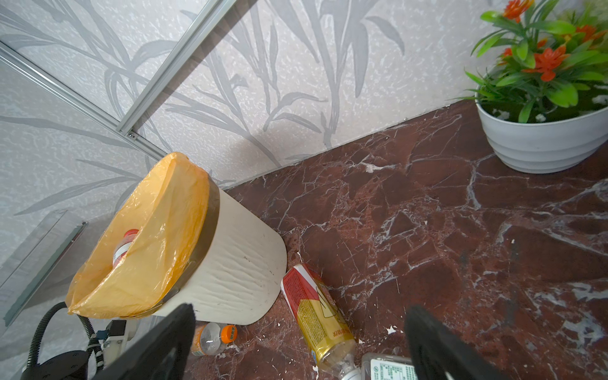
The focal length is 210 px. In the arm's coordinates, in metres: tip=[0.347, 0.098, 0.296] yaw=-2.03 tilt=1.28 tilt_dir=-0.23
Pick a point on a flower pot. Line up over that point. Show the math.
Flower pot: at (543, 147)
Where the gripper would land: (434, 366)
Error right in the image ≈ 0.201 m
Error up in the image ≈ 0.172 m
Image right, in the arm's axes = (cos(yaw), sin(yaw)) = (cos(-2.03), sin(-2.03)) = (-0.443, -0.896)
Image up, in the arm's axes = (-sin(yaw), cos(yaw)) = (0.896, -0.443)
Move = error right * image right + error up * image up = 0.201 * (-0.443, -0.896) + 0.172 * (0.896, -0.443) = (0.065, -0.256) m
New position = tip + move = (0.347, 0.098) + (0.065, -0.256) = (0.412, -0.158) m
Distance to move = sqrt(0.065^2 + (-0.256)^2) = 0.264 m
Lined up to begin with (within 0.02 m)? 0.264 >= 0.02, so no
